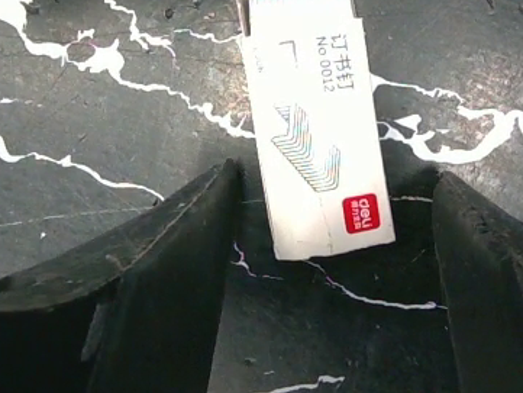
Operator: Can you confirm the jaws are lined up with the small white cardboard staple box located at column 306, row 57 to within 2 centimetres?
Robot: Nope.
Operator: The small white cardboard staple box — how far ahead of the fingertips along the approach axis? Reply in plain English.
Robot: Moving straight along its axis, the tool tip reaches the level of the small white cardboard staple box after 0.8 centimetres.
